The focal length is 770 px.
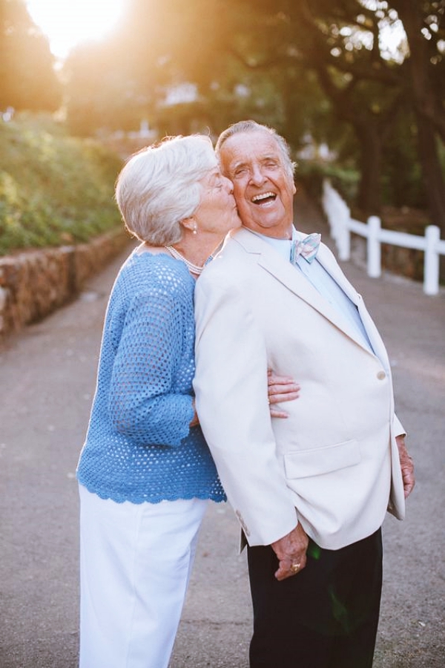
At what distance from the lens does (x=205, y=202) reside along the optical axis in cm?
245

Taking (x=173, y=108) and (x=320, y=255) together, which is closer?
(x=320, y=255)

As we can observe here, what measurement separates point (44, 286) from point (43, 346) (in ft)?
7.28

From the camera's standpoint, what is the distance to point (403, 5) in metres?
15.0

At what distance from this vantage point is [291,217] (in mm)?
2770

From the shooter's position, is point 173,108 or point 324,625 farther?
point 173,108

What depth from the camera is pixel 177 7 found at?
17875 mm

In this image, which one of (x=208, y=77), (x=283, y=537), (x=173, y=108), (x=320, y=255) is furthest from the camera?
(x=173, y=108)

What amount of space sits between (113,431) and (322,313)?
2.52 feet

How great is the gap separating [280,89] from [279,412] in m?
30.1

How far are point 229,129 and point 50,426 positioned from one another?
4086 mm

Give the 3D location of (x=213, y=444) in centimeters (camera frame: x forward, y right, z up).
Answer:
(231, -3, -33)

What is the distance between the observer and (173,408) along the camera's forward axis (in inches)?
91.6

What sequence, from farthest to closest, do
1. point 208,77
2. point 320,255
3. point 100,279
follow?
1. point 208,77
2. point 100,279
3. point 320,255

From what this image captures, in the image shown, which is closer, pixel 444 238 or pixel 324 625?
pixel 324 625

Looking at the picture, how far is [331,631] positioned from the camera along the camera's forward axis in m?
2.54

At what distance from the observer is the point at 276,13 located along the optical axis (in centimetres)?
1936

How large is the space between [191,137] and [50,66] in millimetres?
20722

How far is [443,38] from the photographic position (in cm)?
1720

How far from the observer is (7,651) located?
3.32 meters

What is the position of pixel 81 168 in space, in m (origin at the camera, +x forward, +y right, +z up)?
(21.50, -3.94, 4.63)

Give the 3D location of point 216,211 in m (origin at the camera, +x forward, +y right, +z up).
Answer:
(2.49, -0.02, 0.40)

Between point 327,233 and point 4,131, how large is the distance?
963 centimetres
